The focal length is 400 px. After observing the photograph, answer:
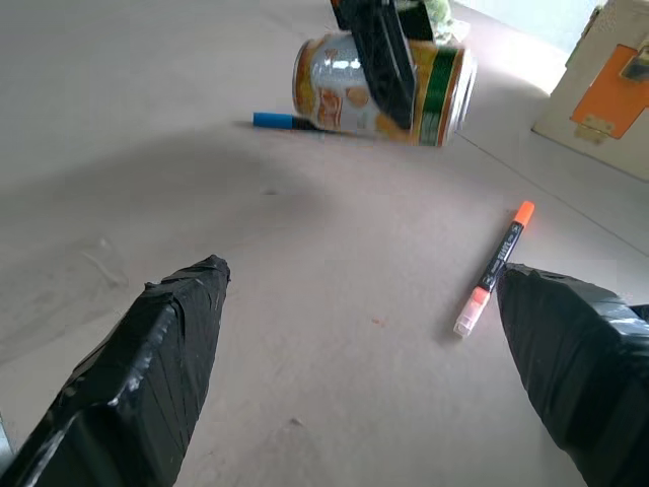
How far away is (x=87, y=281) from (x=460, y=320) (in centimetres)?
21.1

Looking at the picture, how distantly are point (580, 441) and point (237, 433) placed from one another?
0.143 metres

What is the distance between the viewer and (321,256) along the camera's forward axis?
255 millimetres

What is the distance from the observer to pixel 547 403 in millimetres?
78

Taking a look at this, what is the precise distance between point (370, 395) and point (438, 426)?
35 mm

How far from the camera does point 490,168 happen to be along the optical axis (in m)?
0.354

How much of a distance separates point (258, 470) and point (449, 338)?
0.124 m

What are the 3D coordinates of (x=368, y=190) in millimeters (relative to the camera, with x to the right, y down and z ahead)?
(37, -41, 306)

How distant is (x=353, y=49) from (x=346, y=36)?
15 mm

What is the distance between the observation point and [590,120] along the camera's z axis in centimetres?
38.0

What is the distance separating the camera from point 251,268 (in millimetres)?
239

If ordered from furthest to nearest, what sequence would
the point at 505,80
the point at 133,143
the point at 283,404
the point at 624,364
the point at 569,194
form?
the point at 505,80
the point at 569,194
the point at 133,143
the point at 283,404
the point at 624,364

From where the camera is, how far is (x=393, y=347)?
218mm

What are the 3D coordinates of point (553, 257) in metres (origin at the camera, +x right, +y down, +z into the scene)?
(0.169, 0.010, 0.287)

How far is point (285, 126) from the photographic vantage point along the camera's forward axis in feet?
1.112

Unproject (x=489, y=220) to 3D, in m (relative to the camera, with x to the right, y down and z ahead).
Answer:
(0.129, -0.018, 0.305)

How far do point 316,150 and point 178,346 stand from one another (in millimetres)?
276

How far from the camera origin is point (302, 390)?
194mm

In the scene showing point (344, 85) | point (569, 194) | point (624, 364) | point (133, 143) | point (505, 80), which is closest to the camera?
point (624, 364)

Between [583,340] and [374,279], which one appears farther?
[374,279]

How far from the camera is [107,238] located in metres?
0.238

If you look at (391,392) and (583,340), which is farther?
(391,392)

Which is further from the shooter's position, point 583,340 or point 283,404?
point 283,404
